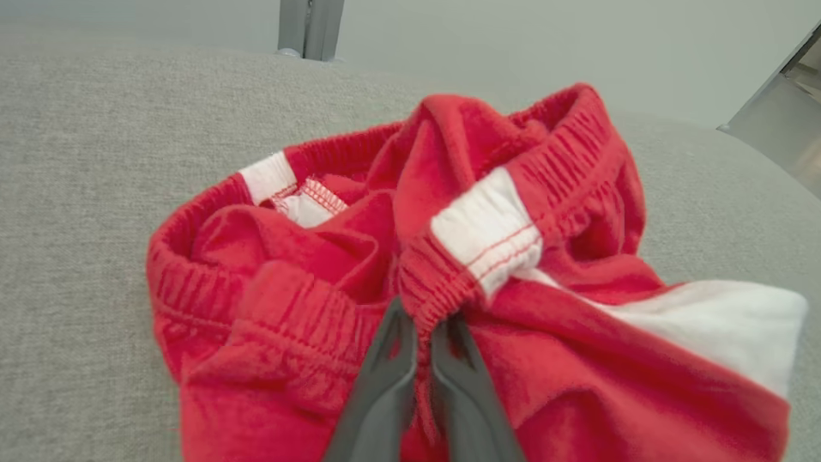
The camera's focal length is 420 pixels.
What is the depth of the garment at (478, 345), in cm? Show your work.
Physical size: about 16.0 cm
Edges: (161, 349), (795, 343)
Size in the image = sqrt((795 - 161)^2 + (349 - 343)^2) = 634 px
Distance = focal length * physical size / size in the image = 420 * 16.0 / 634 = 10.6 cm
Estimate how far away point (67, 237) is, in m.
0.138
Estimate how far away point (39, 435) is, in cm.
10.3
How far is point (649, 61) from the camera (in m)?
0.737
